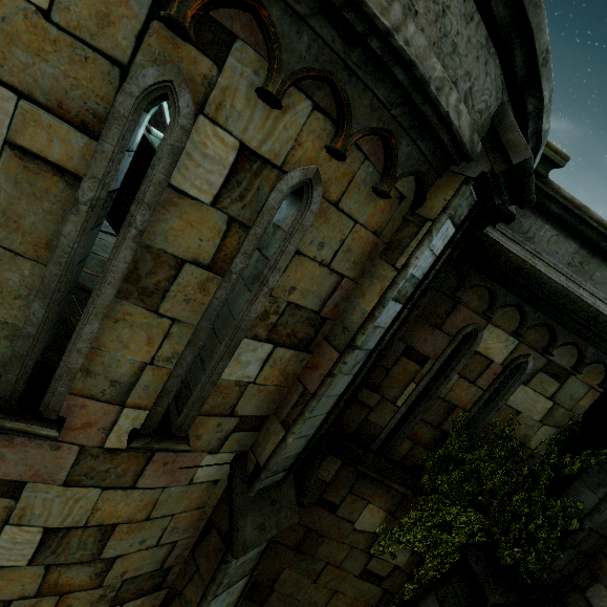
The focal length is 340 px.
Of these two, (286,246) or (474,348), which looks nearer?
(286,246)

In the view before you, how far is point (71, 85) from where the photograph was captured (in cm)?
179

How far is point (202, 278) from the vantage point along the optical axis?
95.3 inches

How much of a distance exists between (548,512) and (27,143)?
288 inches

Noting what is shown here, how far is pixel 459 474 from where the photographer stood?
533cm

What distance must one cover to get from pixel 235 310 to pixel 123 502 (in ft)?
6.95

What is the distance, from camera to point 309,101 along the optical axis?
7.12 feet

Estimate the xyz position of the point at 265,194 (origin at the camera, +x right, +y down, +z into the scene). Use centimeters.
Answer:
(-27, -76, 233)

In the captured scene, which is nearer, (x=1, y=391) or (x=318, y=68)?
(x=318, y=68)

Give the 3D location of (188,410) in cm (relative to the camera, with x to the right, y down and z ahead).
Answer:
(-101, 93, 291)

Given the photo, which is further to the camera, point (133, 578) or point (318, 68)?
point (133, 578)

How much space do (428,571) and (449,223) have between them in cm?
616

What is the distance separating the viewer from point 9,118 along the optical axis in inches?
70.6

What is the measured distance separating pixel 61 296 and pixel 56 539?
7.59 ft

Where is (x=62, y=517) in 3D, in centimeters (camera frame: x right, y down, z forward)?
(-208, 184, 284)

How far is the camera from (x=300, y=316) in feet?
10.1

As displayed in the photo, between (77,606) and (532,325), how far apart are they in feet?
20.9

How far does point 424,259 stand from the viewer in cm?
323

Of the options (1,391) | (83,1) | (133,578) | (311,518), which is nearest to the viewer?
(83,1)

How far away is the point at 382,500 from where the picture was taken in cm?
564

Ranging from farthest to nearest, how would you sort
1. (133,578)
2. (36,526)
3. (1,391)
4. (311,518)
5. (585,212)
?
(311,518), (585,212), (133,578), (36,526), (1,391)

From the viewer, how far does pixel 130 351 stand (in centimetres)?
246

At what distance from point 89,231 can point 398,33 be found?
2.19 metres
